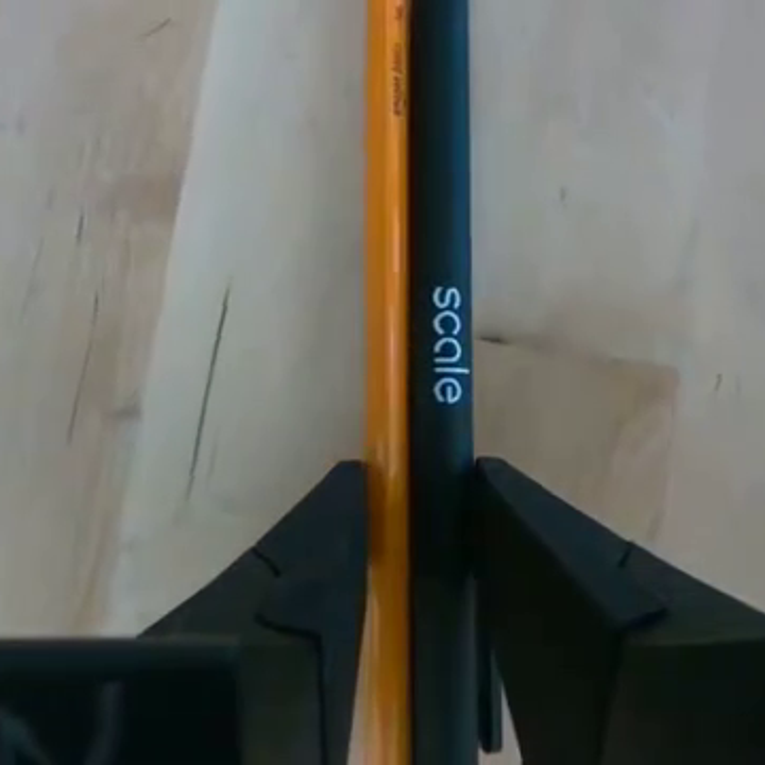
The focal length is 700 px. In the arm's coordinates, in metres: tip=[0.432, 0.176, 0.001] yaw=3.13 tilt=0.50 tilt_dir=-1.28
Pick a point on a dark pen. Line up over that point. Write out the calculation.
Dark pen: pixel (440, 277)
Where the gripper would land: (437, 501)
Offset right in the picture ~ 0.002 m
Offset up in the picture ~ 0.033 m
Picture right, in the arm's axes = (cos(yaw), sin(yaw)) = (cos(3.13), sin(3.13)) = (-1.000, 0.012)
Picture up, in the arm's axes = (-sin(yaw), cos(yaw)) = (-0.012, -1.000)
Move = offset right * picture right + offset up * picture up = 0.002 * (-1.000, 0.012) + 0.033 * (-0.012, -1.000) = (-0.002, -0.033) m
Target = tip + move = (0.432, 0.176) + (-0.002, -0.033) = (0.430, 0.143) m
Length of the move = sqrt((-0.002)**2 + (-0.033)**2) = 0.033 m
Lined up to begin with (within 0.02 m)? 0.033 >= 0.02, so no
